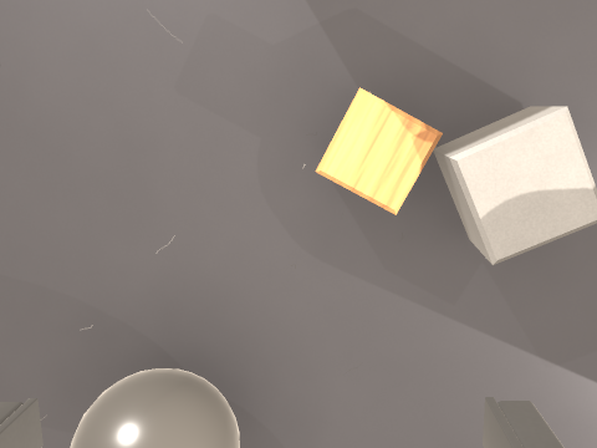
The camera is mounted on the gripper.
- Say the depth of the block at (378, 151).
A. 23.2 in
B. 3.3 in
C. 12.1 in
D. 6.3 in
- D
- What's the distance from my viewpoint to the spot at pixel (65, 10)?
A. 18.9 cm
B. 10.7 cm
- A
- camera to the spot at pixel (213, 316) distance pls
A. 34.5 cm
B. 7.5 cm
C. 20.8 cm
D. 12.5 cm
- C
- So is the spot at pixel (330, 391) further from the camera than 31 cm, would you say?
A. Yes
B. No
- B
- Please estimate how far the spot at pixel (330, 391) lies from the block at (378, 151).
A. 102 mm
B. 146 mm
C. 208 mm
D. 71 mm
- A
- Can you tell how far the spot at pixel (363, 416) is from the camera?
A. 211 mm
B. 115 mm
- A
